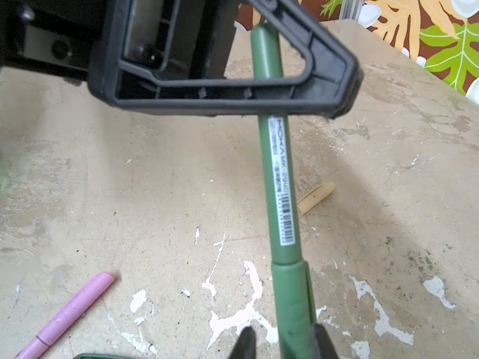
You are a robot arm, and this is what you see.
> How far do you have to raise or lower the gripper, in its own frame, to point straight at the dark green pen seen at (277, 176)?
Shift 47 millimeters up.
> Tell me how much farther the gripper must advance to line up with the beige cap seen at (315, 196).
About 210 millimeters, forward only.
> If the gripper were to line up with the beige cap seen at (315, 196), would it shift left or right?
My answer: right.
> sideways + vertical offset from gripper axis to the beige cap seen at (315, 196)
It's 42 millimeters right and 66 millimeters down in the gripper's frame.
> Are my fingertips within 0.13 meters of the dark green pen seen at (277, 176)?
yes
